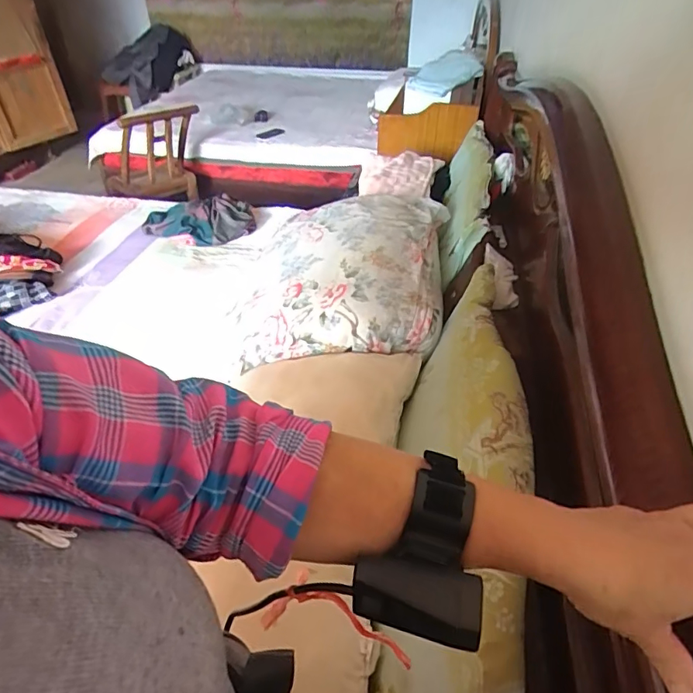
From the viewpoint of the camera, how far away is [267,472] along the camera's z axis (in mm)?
280

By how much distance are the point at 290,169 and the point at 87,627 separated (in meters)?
2.547

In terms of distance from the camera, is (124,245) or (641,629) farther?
(124,245)

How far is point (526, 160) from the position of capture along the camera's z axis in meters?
1.313

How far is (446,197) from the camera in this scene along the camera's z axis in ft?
4.798

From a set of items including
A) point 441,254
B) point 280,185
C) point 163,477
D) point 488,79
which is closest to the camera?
point 163,477

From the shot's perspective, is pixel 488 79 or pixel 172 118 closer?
pixel 488 79

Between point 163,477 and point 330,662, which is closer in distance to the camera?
point 163,477

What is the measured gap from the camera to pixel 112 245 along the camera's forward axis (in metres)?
1.832

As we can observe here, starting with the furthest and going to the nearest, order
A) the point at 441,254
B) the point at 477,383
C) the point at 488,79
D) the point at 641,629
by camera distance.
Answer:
the point at 488,79
the point at 441,254
the point at 477,383
the point at 641,629

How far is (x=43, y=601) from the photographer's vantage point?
16.6cm

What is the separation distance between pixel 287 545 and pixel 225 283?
4.699 feet

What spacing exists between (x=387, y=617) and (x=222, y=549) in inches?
4.13

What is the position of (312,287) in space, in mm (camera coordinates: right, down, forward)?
(-67, -118, 972)

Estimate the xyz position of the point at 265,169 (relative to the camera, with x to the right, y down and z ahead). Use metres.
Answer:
(-0.421, -0.921, 2.548)

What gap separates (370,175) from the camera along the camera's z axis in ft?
4.577

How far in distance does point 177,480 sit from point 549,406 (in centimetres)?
88.6

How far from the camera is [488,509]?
0.286m

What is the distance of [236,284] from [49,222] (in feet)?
2.897

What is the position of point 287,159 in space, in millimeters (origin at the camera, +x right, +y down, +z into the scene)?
(-320, -1012, 2650)

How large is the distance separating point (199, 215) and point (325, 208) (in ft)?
2.430

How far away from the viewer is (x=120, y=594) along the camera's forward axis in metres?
0.192

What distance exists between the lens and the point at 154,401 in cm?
25.7
